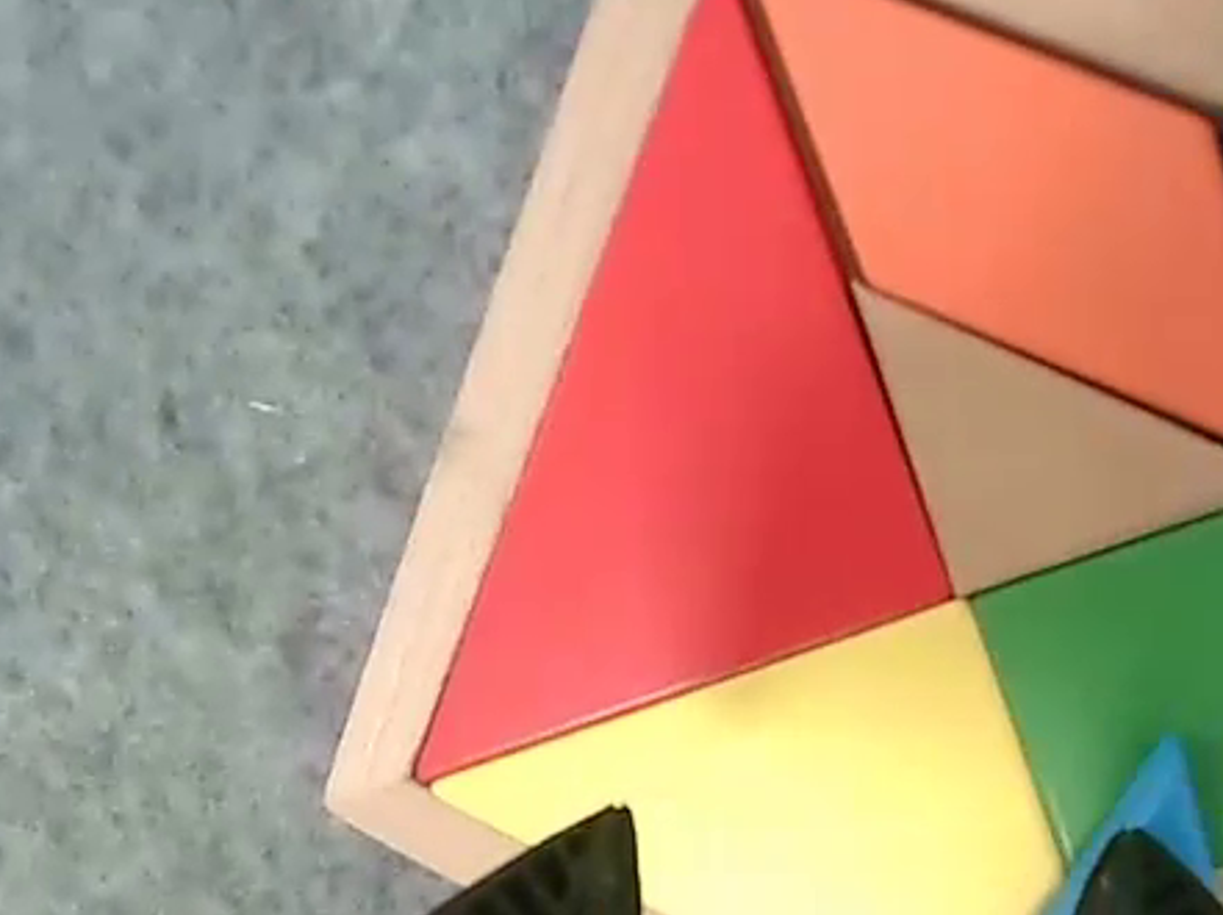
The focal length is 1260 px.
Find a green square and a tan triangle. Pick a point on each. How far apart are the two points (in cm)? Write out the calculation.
Green square: pixel (1218, 633), depth ~ 13.9 cm
Tan triangle: pixel (1044, 472), depth ~ 14.1 cm
Difference across the image ~ 2.6 cm
Depth difference = 14.1 - 13.9 = 0.2 cm
Straight-line distance = sqrt(difference across the image**2 + depth difference**2) = sqrt(2.6**2 + 0.2**2) = 2.6 cm
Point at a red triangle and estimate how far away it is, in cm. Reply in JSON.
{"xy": [766, 564], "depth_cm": 15.5}
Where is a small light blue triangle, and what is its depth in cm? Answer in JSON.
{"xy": [1155, 805], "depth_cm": 13.9}
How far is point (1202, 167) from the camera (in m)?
0.131
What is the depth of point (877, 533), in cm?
14.9
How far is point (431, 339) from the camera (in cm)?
16.2
